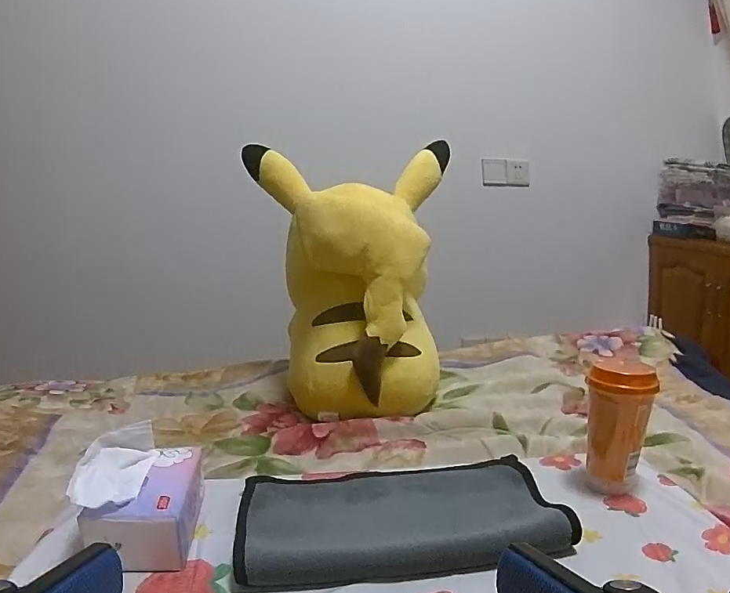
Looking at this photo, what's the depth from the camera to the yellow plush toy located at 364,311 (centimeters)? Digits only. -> 82.7
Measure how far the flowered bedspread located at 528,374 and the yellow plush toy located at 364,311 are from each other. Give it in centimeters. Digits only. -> 38.6
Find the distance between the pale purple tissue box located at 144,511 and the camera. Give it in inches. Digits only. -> 17.0
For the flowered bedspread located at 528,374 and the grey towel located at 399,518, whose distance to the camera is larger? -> flowered bedspread
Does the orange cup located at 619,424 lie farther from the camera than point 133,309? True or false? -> False
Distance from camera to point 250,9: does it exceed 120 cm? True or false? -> True
